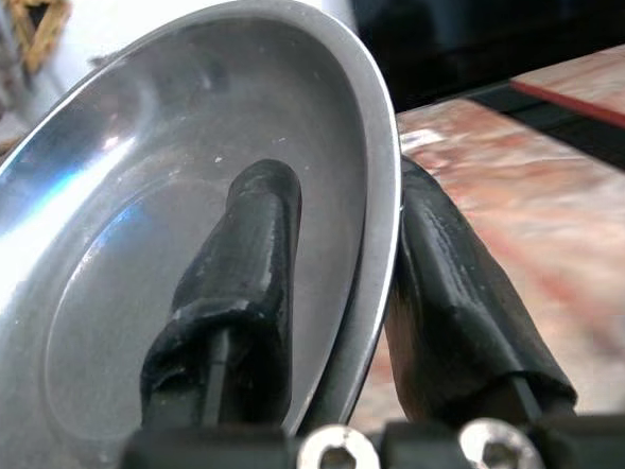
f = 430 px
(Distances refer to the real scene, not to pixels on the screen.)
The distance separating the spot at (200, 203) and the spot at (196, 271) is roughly 97 mm.
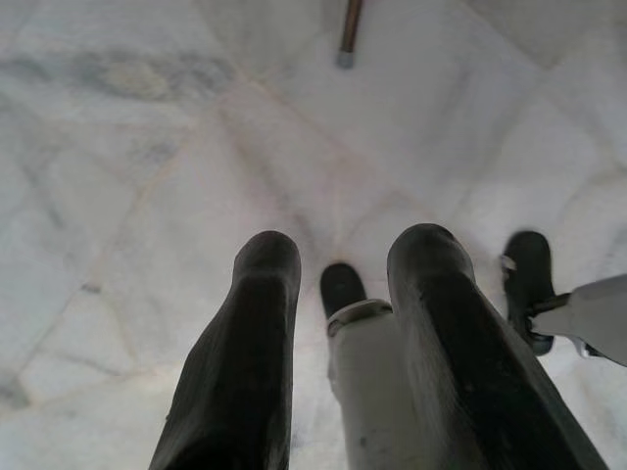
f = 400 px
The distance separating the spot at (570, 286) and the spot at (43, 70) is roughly 887 mm.
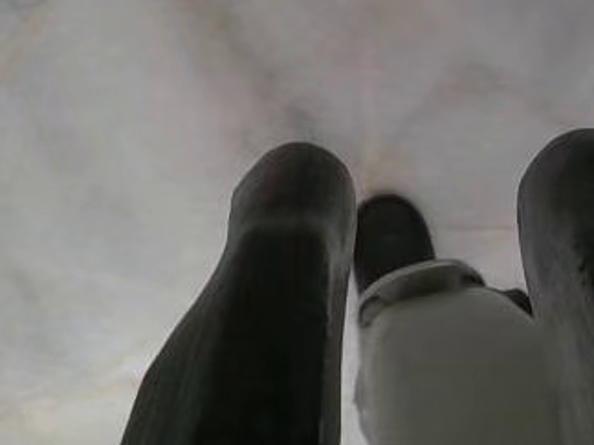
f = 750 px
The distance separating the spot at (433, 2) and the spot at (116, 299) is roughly 355 mm.
